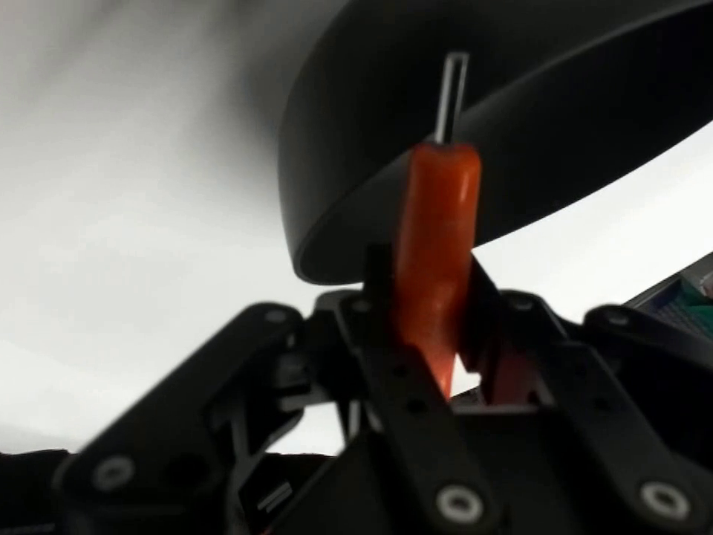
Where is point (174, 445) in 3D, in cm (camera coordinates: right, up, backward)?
(-2.8, -2.7, -8.2)

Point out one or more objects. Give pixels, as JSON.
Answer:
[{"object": "bowl", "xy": [330, 148]}]

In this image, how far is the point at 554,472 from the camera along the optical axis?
8.3cm

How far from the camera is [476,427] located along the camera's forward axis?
0.080m

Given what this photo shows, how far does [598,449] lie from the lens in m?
0.077

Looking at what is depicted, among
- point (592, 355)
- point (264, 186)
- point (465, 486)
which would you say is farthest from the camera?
point (264, 186)

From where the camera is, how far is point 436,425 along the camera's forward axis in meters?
0.080

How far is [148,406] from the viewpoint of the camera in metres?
0.089

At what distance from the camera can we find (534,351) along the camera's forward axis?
105 mm

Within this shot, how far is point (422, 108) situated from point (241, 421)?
7.5cm

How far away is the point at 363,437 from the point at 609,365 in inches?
2.23

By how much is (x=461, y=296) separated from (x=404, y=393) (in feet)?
0.146

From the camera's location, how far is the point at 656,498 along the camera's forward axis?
71mm

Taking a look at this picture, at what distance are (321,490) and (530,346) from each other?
52mm

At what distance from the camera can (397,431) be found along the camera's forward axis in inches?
3.12

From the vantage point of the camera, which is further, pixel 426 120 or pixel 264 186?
pixel 264 186

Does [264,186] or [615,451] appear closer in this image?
[615,451]

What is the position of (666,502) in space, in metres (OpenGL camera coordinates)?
(0.039, -0.030, -0.071)
